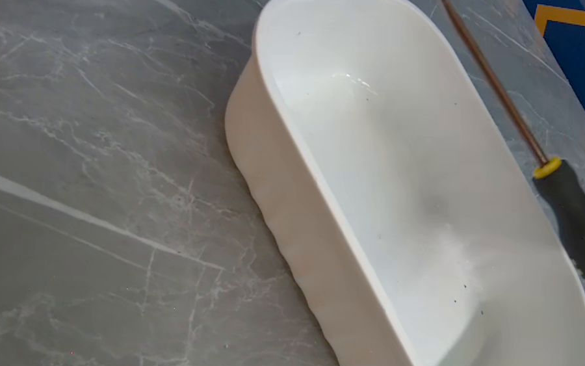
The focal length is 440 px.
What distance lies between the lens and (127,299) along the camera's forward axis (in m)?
0.19

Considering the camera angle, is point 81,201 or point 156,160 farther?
point 156,160

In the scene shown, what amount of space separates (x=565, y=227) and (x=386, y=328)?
10.7cm

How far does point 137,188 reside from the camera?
0.690 ft

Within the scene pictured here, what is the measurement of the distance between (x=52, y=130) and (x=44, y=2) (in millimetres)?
64

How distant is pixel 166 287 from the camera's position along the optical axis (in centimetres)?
19.9

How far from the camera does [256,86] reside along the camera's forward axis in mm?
196

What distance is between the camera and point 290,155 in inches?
7.34

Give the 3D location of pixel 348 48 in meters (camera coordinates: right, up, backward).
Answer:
(0.038, 0.081, -0.283)

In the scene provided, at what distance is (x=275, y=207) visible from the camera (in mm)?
215

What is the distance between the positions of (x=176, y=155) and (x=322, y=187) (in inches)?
3.38

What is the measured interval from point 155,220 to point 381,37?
0.573 feet

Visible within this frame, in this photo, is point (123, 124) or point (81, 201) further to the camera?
point (123, 124)

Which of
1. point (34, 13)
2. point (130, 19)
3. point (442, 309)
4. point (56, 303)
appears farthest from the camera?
point (442, 309)

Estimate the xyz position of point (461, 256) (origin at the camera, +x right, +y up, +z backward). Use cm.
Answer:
(12.5, -5.1, -30.6)

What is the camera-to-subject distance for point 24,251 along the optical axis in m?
0.18

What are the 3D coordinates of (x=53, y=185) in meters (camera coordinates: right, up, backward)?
(-0.097, -0.002, -0.194)

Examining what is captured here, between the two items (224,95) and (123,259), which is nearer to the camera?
(123,259)

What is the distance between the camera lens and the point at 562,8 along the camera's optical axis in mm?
671

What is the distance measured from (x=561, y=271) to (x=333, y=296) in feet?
0.56

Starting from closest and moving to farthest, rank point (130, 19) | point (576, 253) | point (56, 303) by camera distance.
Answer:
point (56, 303)
point (576, 253)
point (130, 19)

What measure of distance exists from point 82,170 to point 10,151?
0.084ft

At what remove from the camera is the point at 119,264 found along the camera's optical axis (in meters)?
0.19
